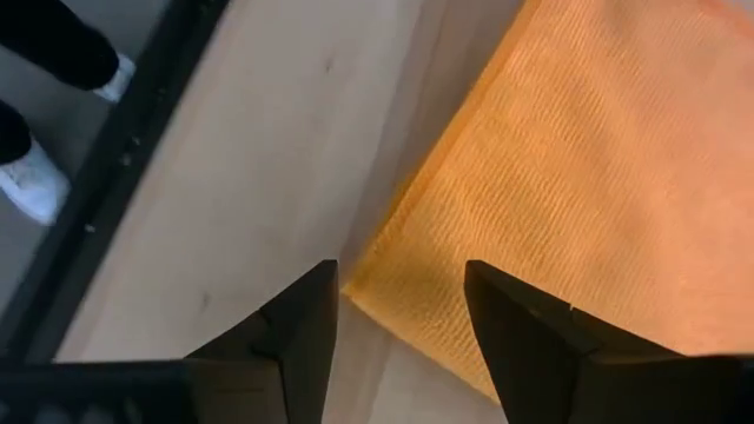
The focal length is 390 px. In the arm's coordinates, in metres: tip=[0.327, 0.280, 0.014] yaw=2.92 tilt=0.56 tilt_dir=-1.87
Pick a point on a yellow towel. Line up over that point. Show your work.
Yellow towel: pixel (582, 186)
Going straight down, the gripper lands at: (403, 279)
Error right in the image: about 0.068 m
Error up in the image: about 0.035 m
Image right, in the arm's axes = (cos(yaw), sin(yaw)) = (cos(2.92), sin(2.92)) = (-0.976, 0.220)
Image up, in the arm's axes = (-sin(yaw), cos(yaw)) = (-0.220, -0.976)
Move = error right * image right + error up * image up = 0.068 * (-0.976, 0.220) + 0.035 * (-0.220, -0.976) = (-0.074, -0.019) m
Goal = tip + move = (0.327, 0.280) + (-0.074, -0.019) = (0.253, 0.261) m
Length of the move = sqrt((-0.074)^2 + (-0.019)^2) = 0.076 m
Lined up to begin with (within 0.02 m)? 0.076 >= 0.02, so no
